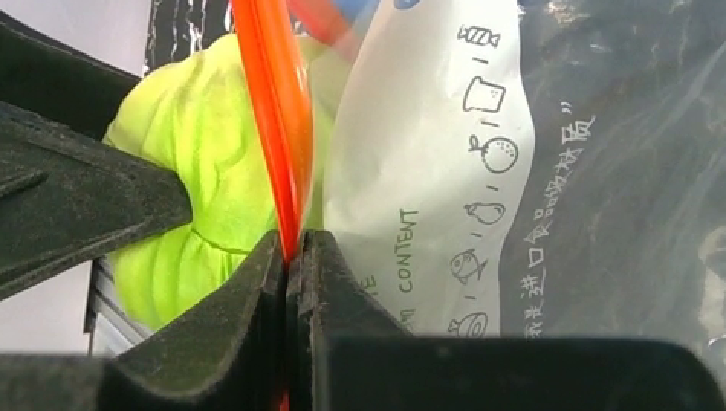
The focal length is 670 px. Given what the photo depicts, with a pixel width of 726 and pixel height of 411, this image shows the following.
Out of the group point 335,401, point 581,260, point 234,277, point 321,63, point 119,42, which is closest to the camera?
point 335,401

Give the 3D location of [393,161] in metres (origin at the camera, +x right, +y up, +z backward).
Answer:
(0.007, 0.010, -0.151)

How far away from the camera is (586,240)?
0.348m

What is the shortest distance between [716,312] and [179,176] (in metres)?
0.255

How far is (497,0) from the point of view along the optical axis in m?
0.157

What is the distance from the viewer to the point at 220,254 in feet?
0.523

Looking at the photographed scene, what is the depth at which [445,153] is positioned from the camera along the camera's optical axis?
153 millimetres

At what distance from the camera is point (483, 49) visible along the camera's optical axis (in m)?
0.155

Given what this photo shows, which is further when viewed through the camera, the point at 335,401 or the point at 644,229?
the point at 644,229

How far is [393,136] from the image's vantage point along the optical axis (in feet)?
0.495

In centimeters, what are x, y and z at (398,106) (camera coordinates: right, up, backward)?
(0.8, 2.3, -15.0)

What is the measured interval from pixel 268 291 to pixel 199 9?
54.9cm

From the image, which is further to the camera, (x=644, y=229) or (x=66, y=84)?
(x=644, y=229)

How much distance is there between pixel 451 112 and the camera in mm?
153

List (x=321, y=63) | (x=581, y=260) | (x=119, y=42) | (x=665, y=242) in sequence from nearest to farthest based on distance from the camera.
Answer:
(x=321, y=63)
(x=665, y=242)
(x=581, y=260)
(x=119, y=42)

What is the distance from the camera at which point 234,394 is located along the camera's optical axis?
0.233 feet

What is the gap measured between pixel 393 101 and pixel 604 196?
0.729 ft

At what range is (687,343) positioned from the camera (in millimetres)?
315

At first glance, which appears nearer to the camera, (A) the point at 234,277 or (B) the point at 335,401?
(B) the point at 335,401

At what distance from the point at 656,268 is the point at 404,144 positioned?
0.719 feet

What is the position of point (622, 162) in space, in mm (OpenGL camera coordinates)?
(127, 22, -331)

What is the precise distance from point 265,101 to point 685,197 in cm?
25.1

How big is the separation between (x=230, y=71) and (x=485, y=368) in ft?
0.432
